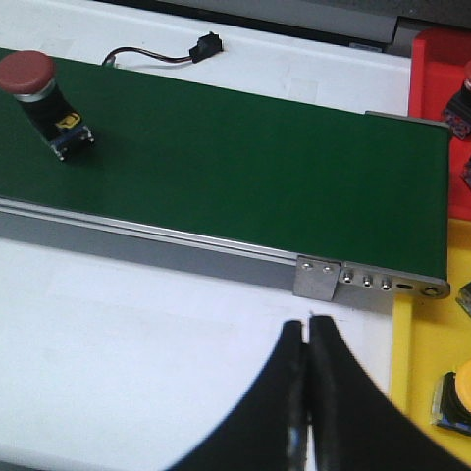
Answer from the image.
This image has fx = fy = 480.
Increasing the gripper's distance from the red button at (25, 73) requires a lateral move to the right.
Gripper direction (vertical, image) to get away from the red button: down.
